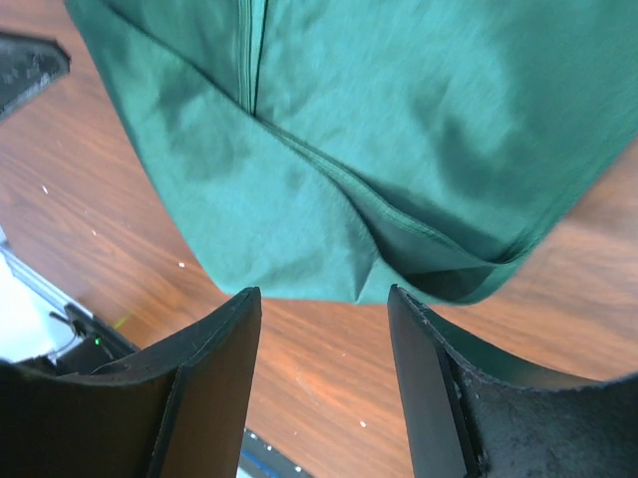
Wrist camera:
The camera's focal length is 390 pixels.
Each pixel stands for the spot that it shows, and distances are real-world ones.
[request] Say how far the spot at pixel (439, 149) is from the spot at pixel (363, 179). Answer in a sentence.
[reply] In the real scene, the spot at pixel (439, 149) and the spot at pixel (363, 179) are separated by 4.5 cm, point to point.
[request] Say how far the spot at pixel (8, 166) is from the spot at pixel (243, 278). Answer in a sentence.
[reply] In the real scene, the spot at pixel (8, 166) and the spot at pixel (243, 278) are separated by 40.4 cm, point to point.
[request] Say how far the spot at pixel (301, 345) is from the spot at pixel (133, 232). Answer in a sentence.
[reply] In the real scene, the spot at pixel (301, 345) and the spot at pixel (133, 232) are separated by 20.6 cm, point to point.
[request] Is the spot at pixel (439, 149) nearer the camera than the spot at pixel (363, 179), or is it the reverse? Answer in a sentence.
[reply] In the comparison between the spot at pixel (439, 149) and the spot at pixel (363, 179), the closer to the camera is the spot at pixel (439, 149).
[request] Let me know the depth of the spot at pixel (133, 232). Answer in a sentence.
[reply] Measured from the camera, the spot at pixel (133, 232) is 38.6 cm away.
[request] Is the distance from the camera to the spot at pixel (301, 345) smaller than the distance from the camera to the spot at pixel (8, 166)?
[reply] yes
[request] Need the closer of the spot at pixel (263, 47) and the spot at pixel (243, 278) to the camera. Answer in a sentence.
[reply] Looking at the spot at pixel (263, 47) and the spot at pixel (243, 278), what sits nearer the lens is the spot at pixel (263, 47).
